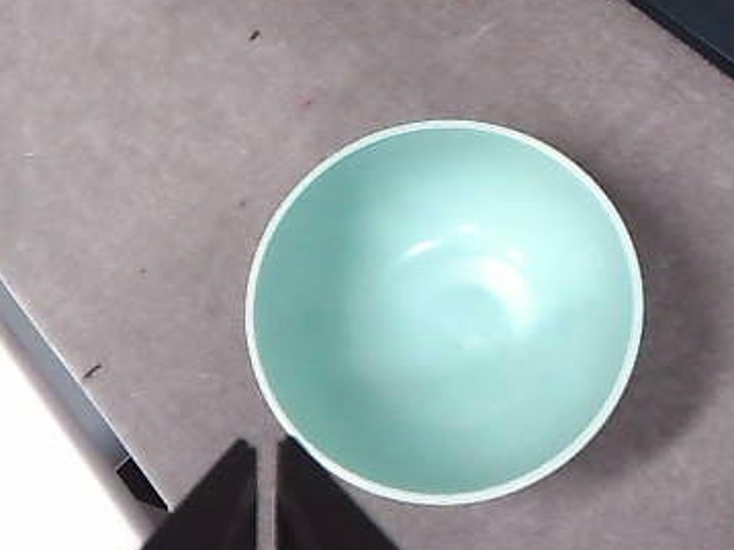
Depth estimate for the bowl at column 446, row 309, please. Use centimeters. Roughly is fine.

Approximately 33 cm.

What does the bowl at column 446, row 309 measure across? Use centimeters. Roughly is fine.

Something like 12 cm.

